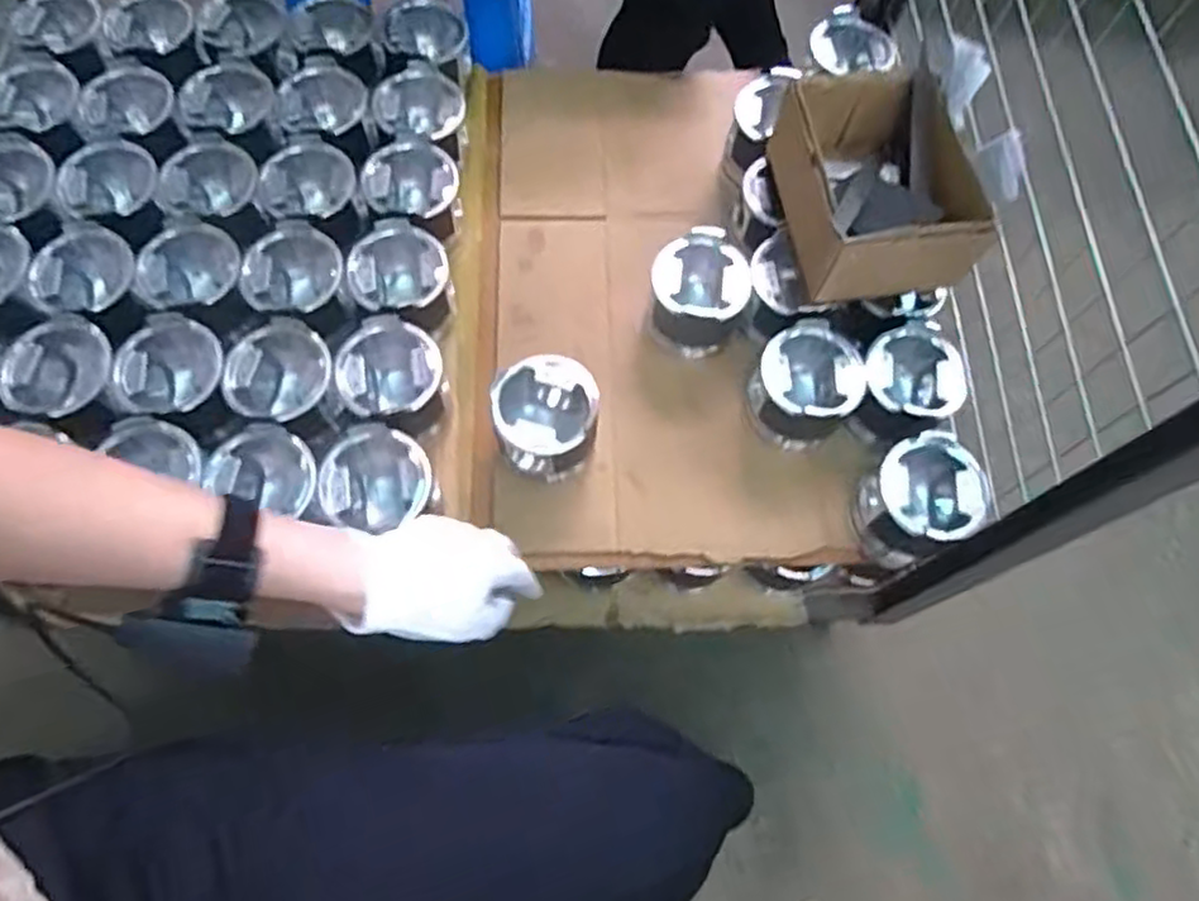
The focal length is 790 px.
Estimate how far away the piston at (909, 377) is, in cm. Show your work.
Edge pixels: (907, 323), (907, 437)
Real span ≈ 11.5 cm
Span in pixels = 437 - 323 = 114 px
Depth = focal length × real span / span in pixels = 790 × 11.5 / 114 = 79.7 cm
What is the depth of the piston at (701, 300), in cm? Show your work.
Edge pixels: (701, 226), (701, 357)
Real span ≈ 13.8 cm
Span in pixels = 357 - 226 = 131 px
Depth = focal length × real span / span in pixels = 790 × 13.8 / 131 = 83.2 cm
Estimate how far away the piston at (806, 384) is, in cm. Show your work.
Edge pixels: (759, 428), (848, 339)
Real span ≈ 12.6 cm
Span in pixels = √((848 - 759)² + (428 - 339)²) = 126 px
Depth = focal length × real span / span in pixels = 790 × 12.6 / 126 = 79.0 cm
